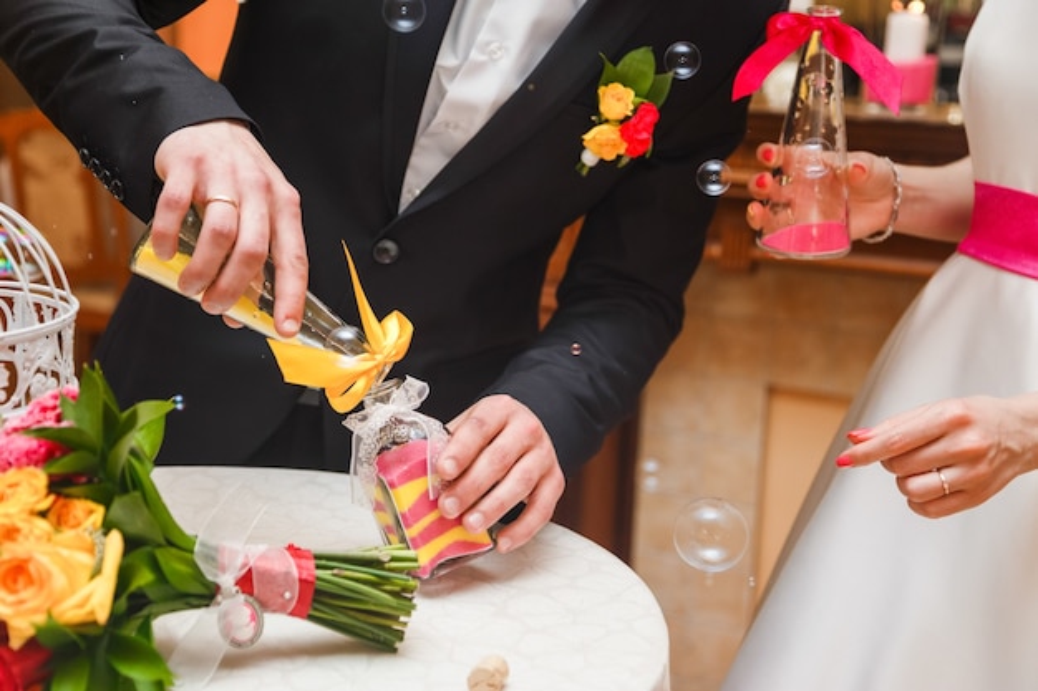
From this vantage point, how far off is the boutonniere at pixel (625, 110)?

Roughly 1.6m from the viewpoint.

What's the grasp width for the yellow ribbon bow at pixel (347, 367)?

Approximately 0.1m.

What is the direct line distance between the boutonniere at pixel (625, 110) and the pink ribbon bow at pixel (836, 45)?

0.2m

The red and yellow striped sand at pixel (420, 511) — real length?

My estimate is 0.1m.

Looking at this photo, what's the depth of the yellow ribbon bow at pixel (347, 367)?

About 1.4m.

